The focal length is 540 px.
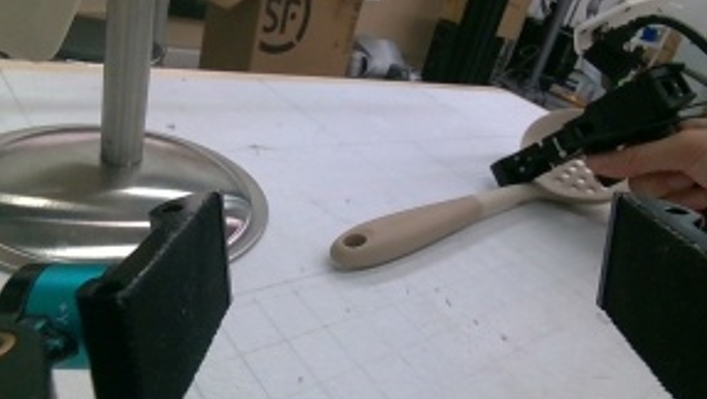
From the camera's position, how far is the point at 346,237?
265mm

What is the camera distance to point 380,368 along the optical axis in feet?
0.690

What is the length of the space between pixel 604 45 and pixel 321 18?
1.694m

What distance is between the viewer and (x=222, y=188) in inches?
11.35

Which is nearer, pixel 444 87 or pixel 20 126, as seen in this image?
pixel 20 126

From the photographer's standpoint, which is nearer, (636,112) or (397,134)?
(636,112)

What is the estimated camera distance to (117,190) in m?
0.248

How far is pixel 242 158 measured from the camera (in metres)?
0.338

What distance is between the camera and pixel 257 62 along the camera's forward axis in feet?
5.974

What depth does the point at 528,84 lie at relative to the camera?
343.3cm

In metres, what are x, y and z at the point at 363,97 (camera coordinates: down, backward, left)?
(-0.100, -0.525, -0.010)

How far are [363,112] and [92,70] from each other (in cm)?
22.1

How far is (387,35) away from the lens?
3225 mm

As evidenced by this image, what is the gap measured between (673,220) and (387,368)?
14.6cm

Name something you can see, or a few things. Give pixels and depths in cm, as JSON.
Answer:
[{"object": "skimmer handle", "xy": [422, 232], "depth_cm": 29.2}]

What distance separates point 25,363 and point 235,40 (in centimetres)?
188.3

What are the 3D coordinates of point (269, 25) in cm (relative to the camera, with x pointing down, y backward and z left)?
(-57.6, -177.5, 27.6)

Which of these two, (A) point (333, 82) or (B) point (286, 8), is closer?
(A) point (333, 82)
